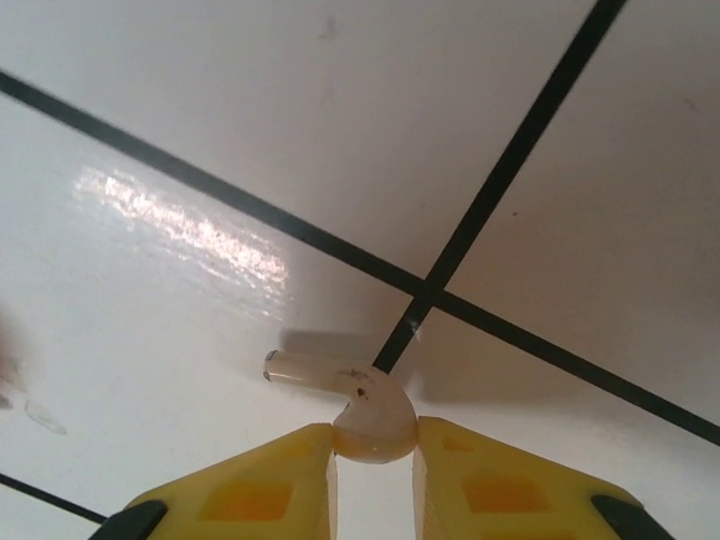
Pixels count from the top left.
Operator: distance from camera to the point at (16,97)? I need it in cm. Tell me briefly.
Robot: The point at (16,97) is at a depth of 8.5 centimeters.
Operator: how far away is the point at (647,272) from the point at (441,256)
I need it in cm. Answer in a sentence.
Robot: Measured point to point, the point at (441,256) and the point at (647,272) are 3.7 centimeters apart.
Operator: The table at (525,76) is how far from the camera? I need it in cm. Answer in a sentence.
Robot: The range from the camera to the table at (525,76) is 7.5 centimeters.
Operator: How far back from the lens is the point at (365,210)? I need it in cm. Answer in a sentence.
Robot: The estimated depth of the point at (365,210) from the camera is 8.7 centimeters.
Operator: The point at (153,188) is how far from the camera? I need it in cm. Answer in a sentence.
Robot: The distance between the lens and the point at (153,188) is 8.9 centimeters.
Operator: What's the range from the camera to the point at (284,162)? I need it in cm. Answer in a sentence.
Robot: In this image, the depth of the point at (284,162) is roughly 8.5 centimeters.
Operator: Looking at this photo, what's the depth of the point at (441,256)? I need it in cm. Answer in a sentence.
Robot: The image puts the point at (441,256) at a depth of 8.9 centimeters.
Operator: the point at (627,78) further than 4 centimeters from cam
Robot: Yes.
